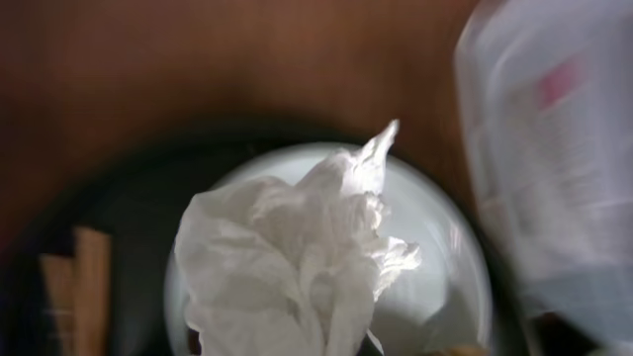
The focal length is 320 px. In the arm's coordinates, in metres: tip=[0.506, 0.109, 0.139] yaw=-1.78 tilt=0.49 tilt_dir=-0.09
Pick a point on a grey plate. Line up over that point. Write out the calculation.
Grey plate: pixel (433, 308)
Spot straight below the gripper: (326, 236)
Offset right in the picture: about 0.076 m
Offset up in the picture: about -0.050 m
Picture right, in the arm's axes = (cos(yaw), sin(yaw)) = (cos(-1.78), sin(-1.78)) = (-0.208, -0.978)
Picture up, in the arm's axes = (-sin(yaw), cos(yaw)) = (0.978, -0.208)
Move = offset right * picture right + offset up * picture up = 0.076 * (-0.208, -0.978) + (-0.050) * (0.978, -0.208) = (-0.065, -0.064) m
Target = tip + move = (0.506, 0.109) + (-0.065, -0.064) = (0.441, 0.045) m
Distance to move = sqrt((-0.065)^2 + (-0.064)^2) = 0.091 m
Lined up before the move (within 0.02 m)? 0.091 >= 0.02, so no
